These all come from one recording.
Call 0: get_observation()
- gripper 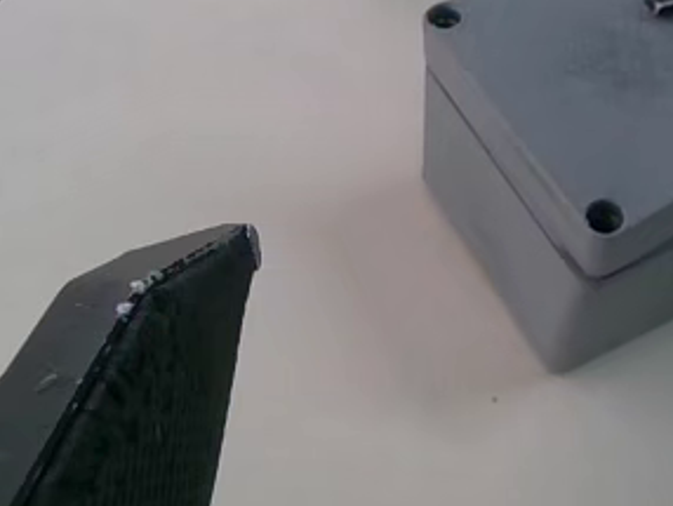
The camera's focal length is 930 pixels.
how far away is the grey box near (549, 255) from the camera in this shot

~19.2cm

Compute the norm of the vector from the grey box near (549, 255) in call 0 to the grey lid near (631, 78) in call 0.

~4.1cm

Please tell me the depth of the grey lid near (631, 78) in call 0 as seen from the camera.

~18.5cm

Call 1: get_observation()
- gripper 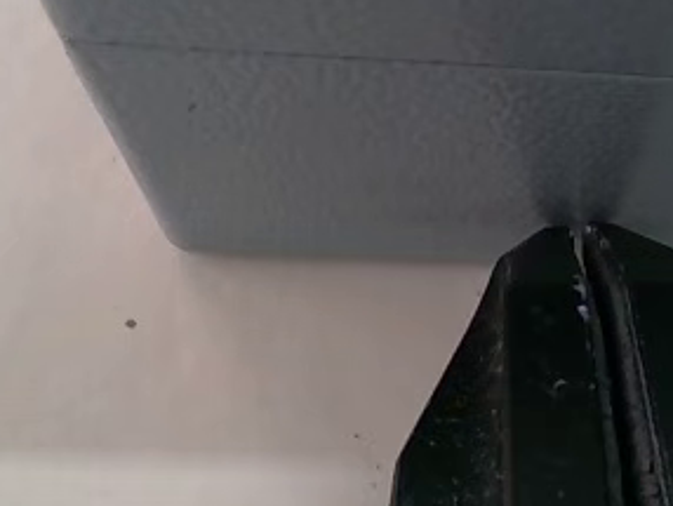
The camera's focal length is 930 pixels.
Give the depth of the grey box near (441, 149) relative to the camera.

~8.1cm

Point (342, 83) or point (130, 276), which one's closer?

point (342, 83)

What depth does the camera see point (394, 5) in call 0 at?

~29.7cm

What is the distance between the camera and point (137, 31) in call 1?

~7.4cm

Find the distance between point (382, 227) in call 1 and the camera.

~9.8cm

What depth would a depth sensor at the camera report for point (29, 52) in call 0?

~29.3cm

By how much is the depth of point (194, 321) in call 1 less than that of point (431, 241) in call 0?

13.0cm

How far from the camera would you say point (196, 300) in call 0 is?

~8.5cm

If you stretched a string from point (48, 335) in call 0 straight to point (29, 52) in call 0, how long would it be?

~23.9cm

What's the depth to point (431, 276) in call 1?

~11.5cm

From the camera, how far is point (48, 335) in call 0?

~7.5cm

